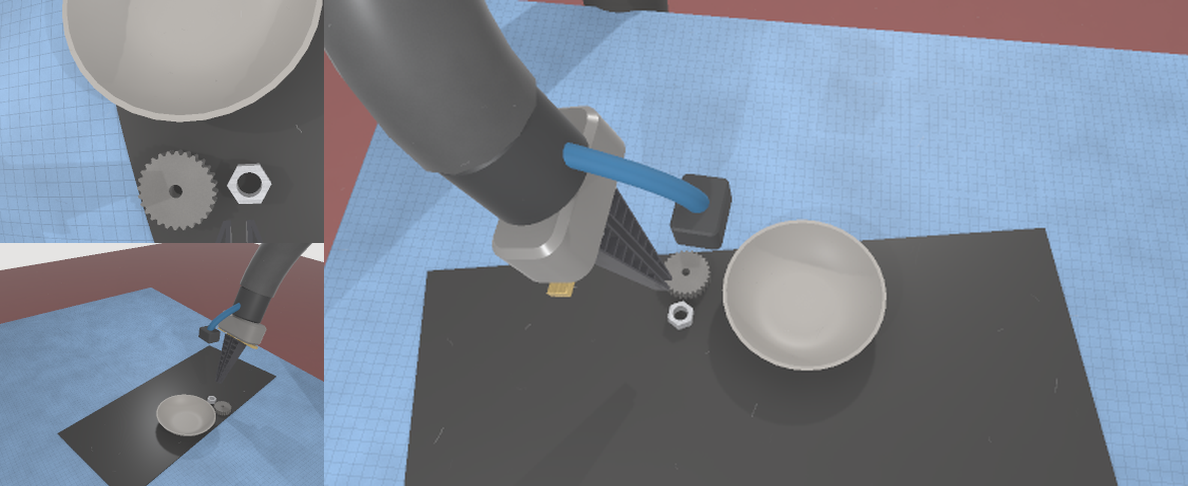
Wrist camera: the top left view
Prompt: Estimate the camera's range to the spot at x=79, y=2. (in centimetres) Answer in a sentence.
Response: The spot at x=79, y=2 sits about 17.9 centimetres away.

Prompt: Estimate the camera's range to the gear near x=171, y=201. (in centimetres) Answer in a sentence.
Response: The gear near x=171, y=201 sits about 17.5 centimetres away.

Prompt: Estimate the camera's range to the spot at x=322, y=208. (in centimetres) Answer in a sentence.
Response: The spot at x=322, y=208 sits about 16.5 centimetres away.

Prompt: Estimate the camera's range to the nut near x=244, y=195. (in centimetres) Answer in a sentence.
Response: The nut near x=244, y=195 sits about 16.7 centimetres away.

